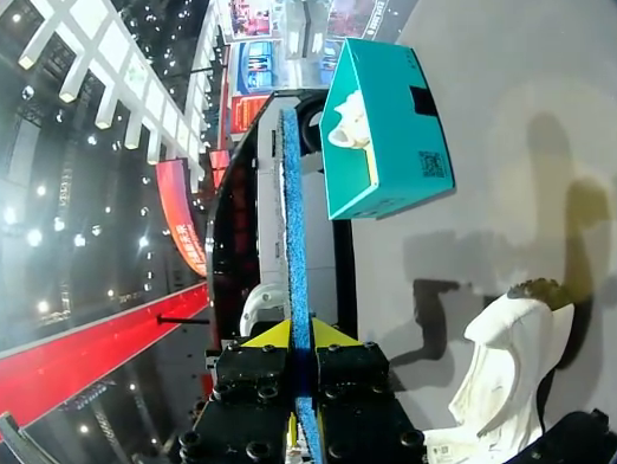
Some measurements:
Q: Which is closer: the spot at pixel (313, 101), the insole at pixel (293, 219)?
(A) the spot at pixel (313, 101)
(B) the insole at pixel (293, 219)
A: (B)
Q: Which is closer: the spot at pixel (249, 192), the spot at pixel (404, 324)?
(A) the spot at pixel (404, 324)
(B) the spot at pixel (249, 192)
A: (A)
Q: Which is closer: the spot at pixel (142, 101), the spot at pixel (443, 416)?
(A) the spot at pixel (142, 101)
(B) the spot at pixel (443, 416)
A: (B)
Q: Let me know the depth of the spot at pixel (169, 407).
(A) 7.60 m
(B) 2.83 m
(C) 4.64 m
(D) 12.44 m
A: (C)
